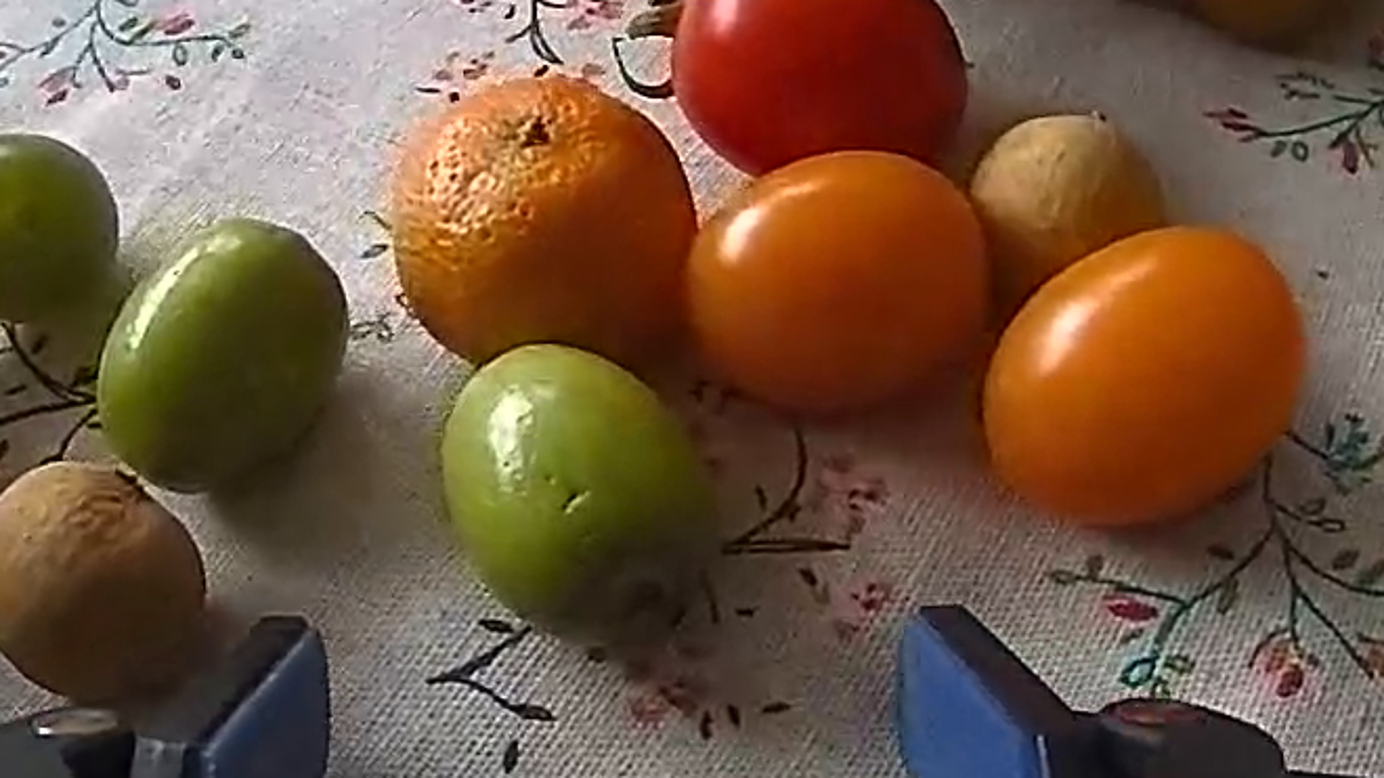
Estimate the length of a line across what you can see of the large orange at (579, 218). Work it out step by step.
True size ≈ 3.6 cm
Edges: (386, 218), (695, 218)
Size in the image = 695 − 386 = 309 px
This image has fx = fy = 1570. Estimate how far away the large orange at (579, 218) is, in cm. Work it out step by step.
Depth = focal length × true size / size in the image = 1570 × 3.6 / 309 = 18.3 cm
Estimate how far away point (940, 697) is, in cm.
11.6
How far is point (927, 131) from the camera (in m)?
0.189
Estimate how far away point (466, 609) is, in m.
0.172
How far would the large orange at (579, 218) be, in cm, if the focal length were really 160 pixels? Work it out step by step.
Depth = focal length × true size / size in the image = 160 × 3.6 / 309 = 1.9 cm
